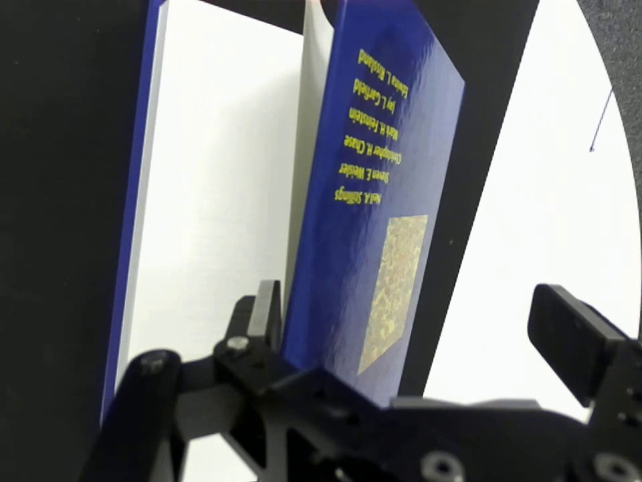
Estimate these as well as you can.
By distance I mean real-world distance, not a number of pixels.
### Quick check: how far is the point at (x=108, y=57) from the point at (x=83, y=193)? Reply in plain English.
0.067 m

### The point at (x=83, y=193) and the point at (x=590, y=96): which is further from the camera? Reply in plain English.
That's the point at (x=590, y=96).

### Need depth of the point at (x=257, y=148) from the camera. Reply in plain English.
Roughly 0.257 m from the viewpoint.

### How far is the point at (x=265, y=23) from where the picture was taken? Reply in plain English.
It's about 0.247 m away.

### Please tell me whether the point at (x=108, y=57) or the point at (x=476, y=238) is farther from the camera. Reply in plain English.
Farther: the point at (x=476, y=238)

